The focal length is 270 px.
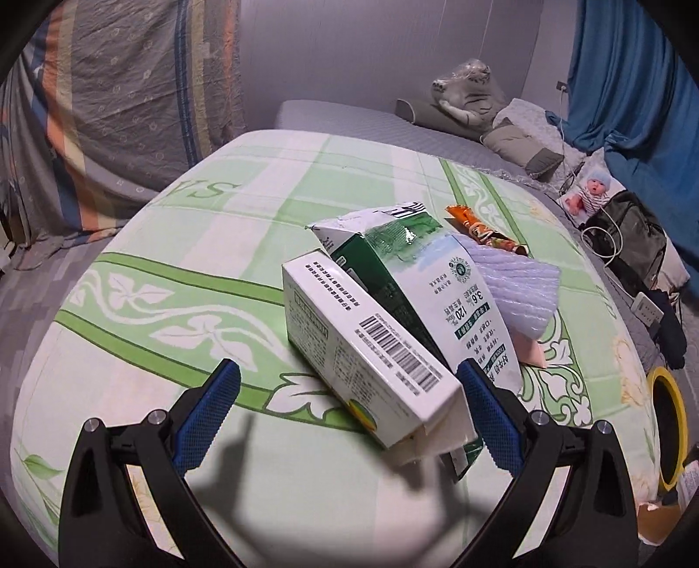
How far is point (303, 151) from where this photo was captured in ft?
1.328

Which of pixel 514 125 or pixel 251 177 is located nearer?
pixel 251 177

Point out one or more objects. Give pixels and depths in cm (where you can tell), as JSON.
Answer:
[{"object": "white box", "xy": [371, 350], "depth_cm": 10.0}, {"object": "yellow-rimmed bin", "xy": [669, 428]}, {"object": "pink paper", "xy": [531, 354], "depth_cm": 18.7}, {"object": "green-and-white patterned sheet", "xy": [175, 245], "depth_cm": 21.5}, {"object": "orange wrapper", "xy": [481, 230], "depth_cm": 26.9}, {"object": "green-and-white milk carton", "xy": [420, 280], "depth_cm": 12.6}]

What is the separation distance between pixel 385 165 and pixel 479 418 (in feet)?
1.335

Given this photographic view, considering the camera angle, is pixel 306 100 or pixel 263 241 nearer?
pixel 263 241

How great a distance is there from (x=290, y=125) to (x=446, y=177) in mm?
817

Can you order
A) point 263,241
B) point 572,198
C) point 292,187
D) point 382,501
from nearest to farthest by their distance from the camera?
point 382,501 → point 263,241 → point 292,187 → point 572,198

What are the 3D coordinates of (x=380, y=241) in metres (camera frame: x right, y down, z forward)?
(0.015, -0.021, 0.130)

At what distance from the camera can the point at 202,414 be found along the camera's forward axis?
74 mm

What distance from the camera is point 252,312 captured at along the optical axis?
0.182 m

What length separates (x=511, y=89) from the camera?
1552 millimetres

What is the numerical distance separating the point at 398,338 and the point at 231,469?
0.366 ft

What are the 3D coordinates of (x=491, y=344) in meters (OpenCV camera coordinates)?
(0.077, 0.033, 0.130)

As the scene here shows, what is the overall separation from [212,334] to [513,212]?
1.503ft

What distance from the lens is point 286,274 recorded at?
126mm

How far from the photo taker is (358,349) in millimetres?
100

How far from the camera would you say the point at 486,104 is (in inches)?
56.53

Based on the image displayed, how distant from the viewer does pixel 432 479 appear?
118 mm
